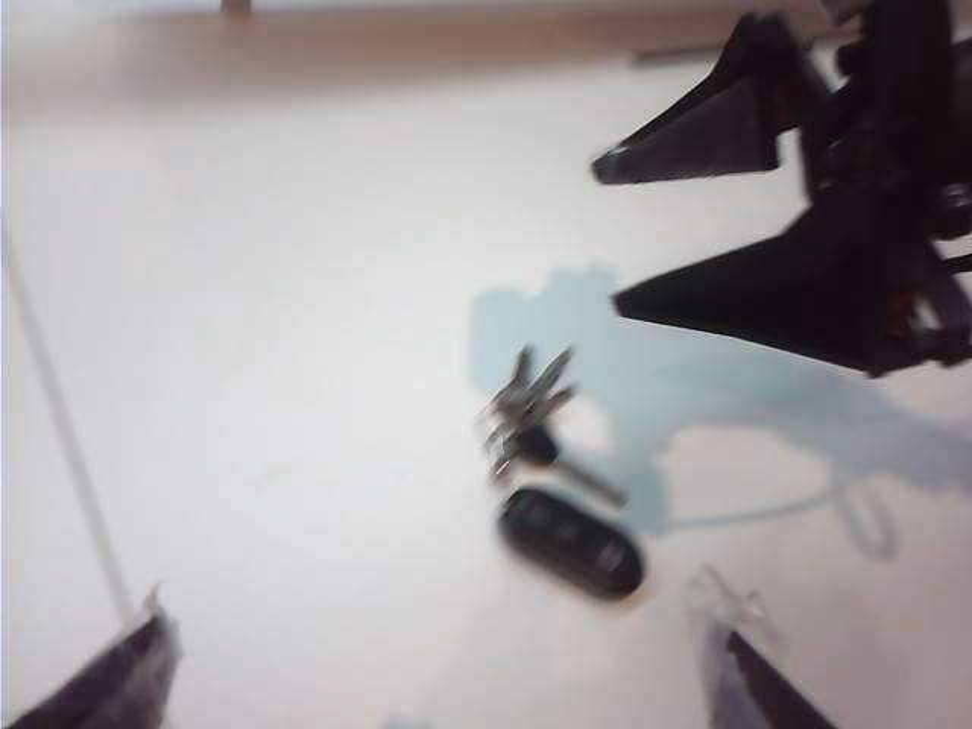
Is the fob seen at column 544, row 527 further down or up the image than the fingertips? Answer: up
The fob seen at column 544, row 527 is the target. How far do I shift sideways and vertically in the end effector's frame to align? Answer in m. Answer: 0.028 meters to the right, 0.132 meters down
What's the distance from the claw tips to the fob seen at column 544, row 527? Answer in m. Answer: about 0.216 meters
